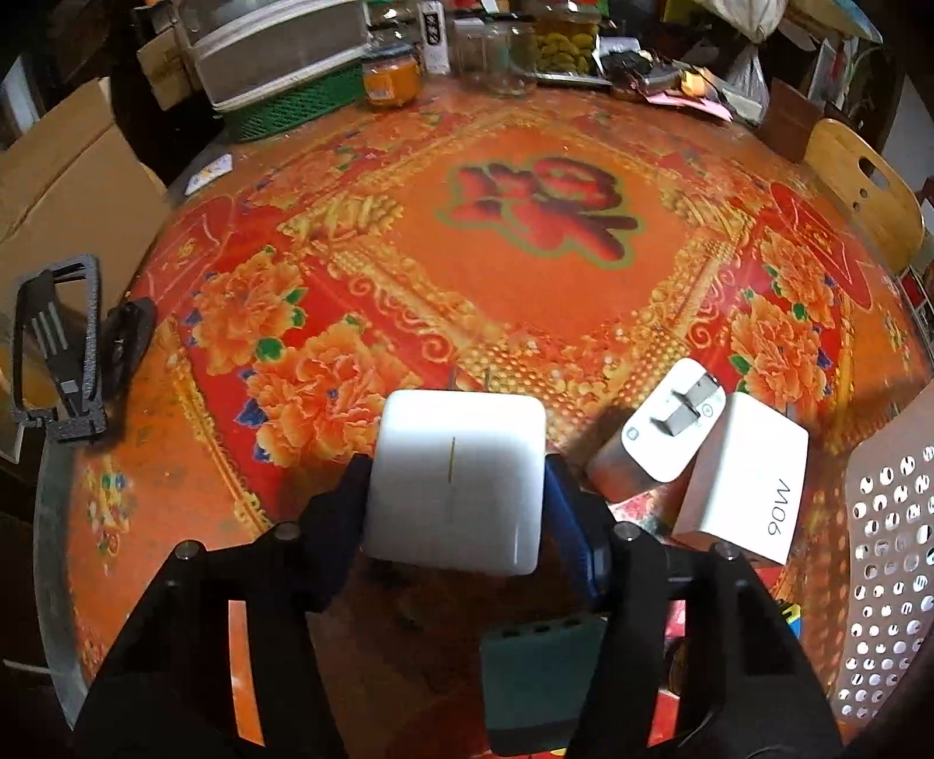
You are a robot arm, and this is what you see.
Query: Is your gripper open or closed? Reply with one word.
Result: Open
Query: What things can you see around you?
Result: I can see white power adapters, glass jars, a cardboard box, a green basket, a perforated plastic basket and a wooden chair.
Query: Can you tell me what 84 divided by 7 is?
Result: It's 12.
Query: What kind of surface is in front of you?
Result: It is a table with a red and orange covering decorated with flowers and a large Chinese character.
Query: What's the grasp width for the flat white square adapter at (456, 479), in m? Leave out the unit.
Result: 0.050
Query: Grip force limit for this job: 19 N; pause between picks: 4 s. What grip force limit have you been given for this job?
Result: The grip force limit is 19 N.
